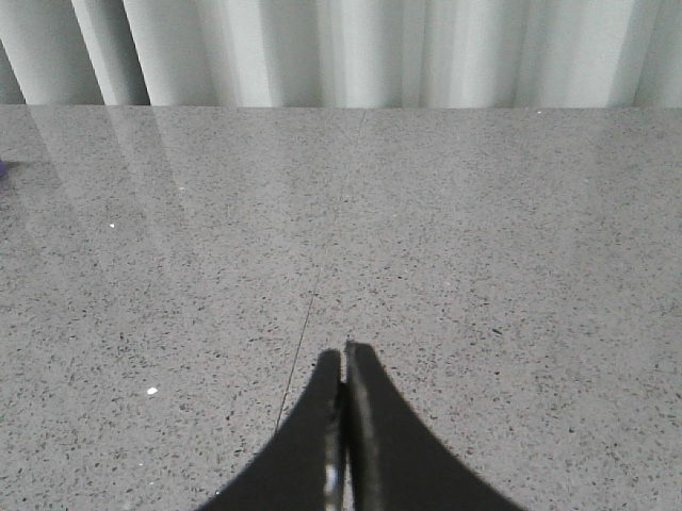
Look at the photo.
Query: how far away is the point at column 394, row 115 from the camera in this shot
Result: 615 mm.
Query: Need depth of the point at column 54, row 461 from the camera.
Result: 277 mm.
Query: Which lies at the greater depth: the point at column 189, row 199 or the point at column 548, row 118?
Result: The point at column 548, row 118.
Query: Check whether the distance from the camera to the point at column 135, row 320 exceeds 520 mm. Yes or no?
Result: No.
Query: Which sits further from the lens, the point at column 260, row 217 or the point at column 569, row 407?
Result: The point at column 260, row 217.
